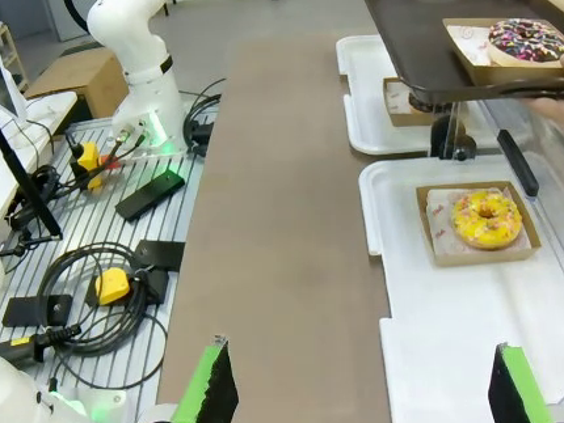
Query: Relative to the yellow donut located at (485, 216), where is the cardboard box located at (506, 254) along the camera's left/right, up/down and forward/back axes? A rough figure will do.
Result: 2 cm to the right / 5 cm down / 4 cm back
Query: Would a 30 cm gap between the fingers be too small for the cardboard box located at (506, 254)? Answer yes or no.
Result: no
